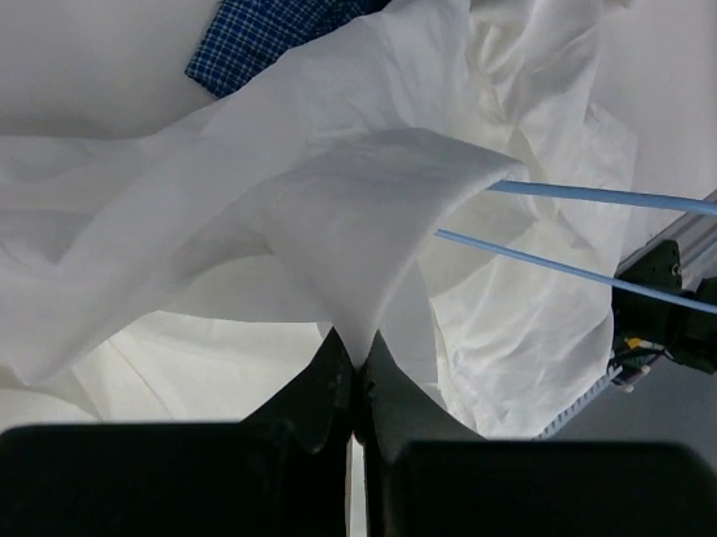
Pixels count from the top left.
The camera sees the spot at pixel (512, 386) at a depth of 49.2 cm.
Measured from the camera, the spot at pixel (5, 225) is 23.8 cm away.
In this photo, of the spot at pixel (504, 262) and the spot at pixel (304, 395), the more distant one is the spot at pixel (504, 262).
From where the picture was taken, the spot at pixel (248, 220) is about 24.2 cm away.
